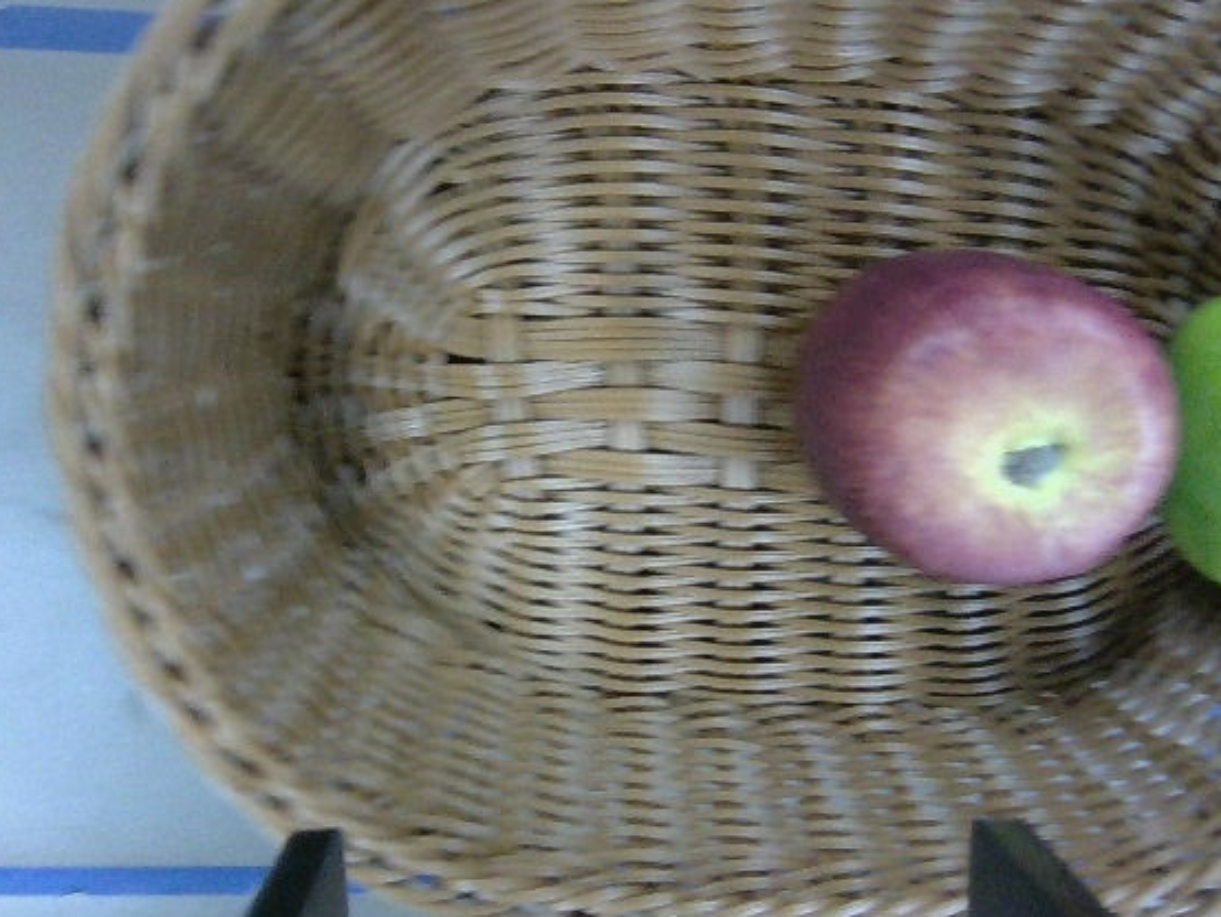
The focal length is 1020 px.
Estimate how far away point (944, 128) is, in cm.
25.8
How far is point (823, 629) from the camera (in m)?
0.282
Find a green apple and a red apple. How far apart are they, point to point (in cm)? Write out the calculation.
Green apple: pixel (1219, 510), depth ≈ 23.1 cm
Red apple: pixel (990, 406), depth ≈ 20.3 cm
Offset in the image plane ≈ 6.7 cm
Depth offset = 23.1 - 20.3 = 2.8 cm
Distance = √(offset in the image plane² + depth offset²) = √(6.7² + 2.8²) = 7.3 cm
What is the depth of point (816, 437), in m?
0.225
